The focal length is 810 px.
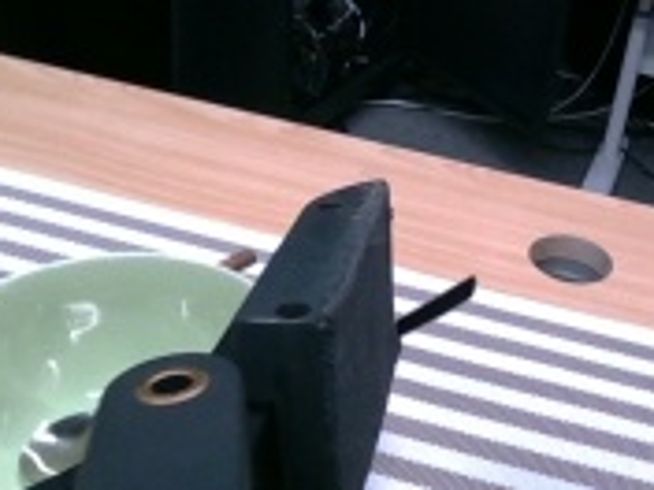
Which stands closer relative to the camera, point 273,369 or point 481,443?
point 273,369

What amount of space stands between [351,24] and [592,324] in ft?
5.311

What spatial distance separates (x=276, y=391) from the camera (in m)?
0.074

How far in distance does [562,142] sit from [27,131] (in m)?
1.585

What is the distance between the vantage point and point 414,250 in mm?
463

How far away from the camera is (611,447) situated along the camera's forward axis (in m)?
0.339

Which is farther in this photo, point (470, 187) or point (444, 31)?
point (444, 31)

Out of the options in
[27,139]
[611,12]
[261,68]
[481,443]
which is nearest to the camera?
[481,443]

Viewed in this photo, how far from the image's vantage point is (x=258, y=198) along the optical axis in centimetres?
50.8

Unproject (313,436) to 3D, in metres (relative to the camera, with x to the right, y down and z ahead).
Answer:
(-0.001, 0.017, 0.075)

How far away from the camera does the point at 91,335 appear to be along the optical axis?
1.094 ft

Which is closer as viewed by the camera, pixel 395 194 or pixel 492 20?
pixel 395 194

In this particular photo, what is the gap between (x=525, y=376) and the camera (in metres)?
0.376

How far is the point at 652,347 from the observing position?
0.392 metres

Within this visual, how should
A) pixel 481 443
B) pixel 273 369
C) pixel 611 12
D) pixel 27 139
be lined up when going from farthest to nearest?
pixel 611 12
pixel 27 139
pixel 481 443
pixel 273 369

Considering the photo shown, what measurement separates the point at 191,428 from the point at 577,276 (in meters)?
0.407

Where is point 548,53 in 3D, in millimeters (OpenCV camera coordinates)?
(461, -403, 1634)

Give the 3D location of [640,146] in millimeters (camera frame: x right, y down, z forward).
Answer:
(804, -254, 1967)

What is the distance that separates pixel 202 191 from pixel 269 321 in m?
0.446

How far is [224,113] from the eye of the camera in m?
0.604

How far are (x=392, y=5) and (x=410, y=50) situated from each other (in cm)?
12.6

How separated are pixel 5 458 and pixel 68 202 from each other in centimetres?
21.6

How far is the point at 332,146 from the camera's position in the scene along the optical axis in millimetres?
566
